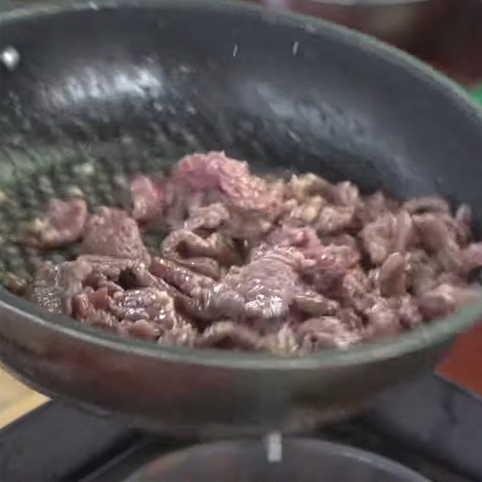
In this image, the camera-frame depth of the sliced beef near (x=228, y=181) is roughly 794 mm.
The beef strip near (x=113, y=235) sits 757 mm from the camera.
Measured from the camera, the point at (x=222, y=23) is 820 mm away.
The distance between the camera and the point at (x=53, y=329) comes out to 600 mm.
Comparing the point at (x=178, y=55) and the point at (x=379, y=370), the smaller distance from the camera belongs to the point at (x=379, y=370).
